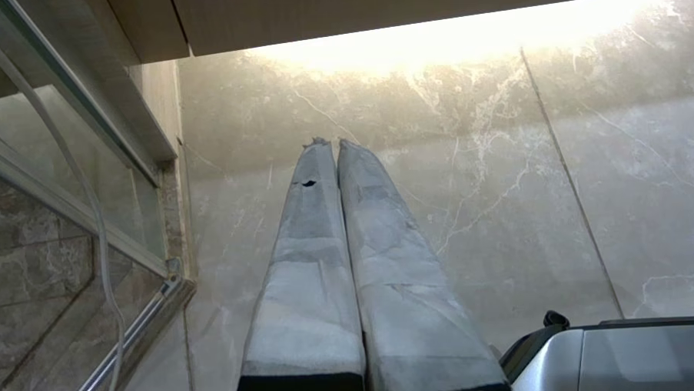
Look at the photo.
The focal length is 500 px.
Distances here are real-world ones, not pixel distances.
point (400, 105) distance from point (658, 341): 42.3 cm.
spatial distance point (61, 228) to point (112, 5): 33.2 cm.
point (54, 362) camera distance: 55.3 cm.
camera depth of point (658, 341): 44.7 cm.
